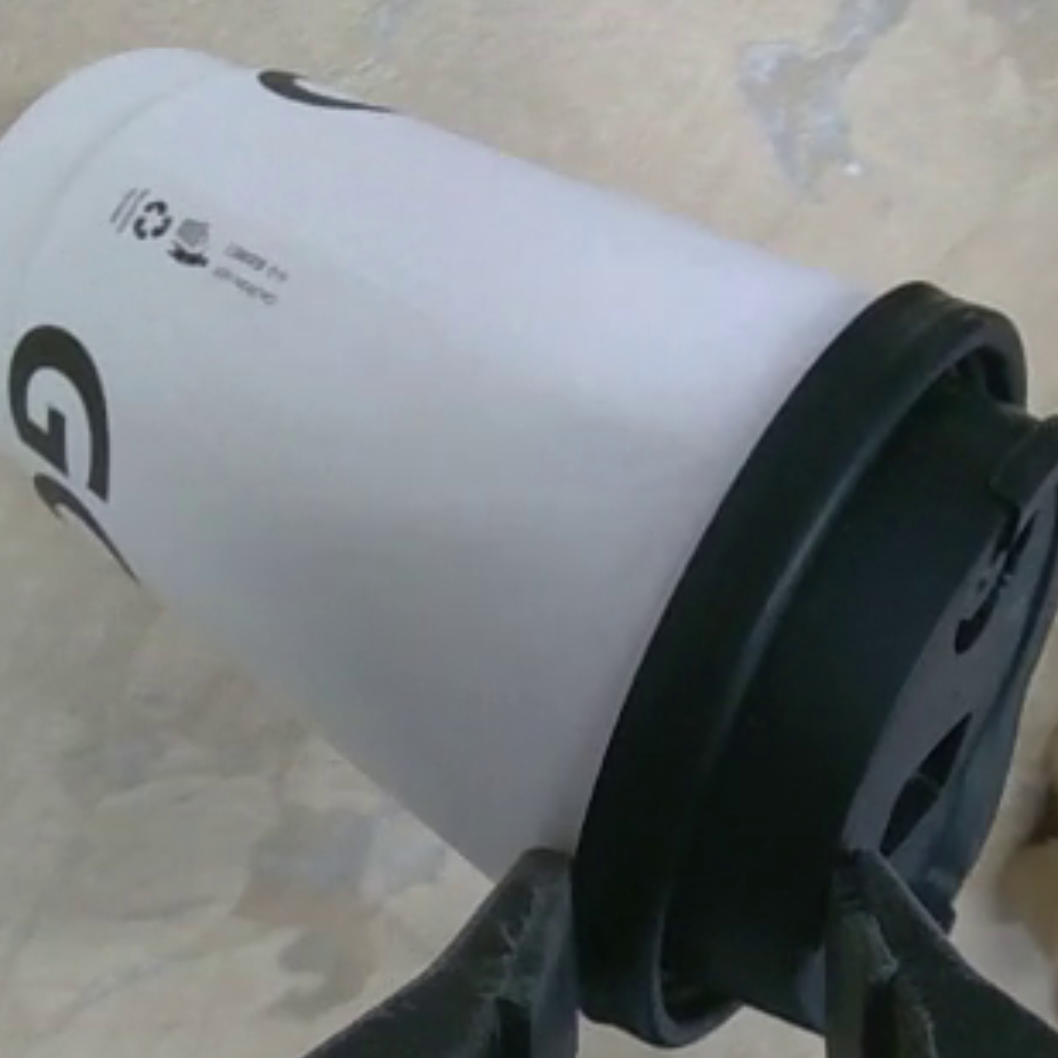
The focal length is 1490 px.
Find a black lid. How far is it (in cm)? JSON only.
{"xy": [837, 669], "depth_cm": 12.9}
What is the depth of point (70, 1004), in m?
0.261
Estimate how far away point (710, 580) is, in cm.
12.8
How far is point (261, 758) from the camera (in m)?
0.265
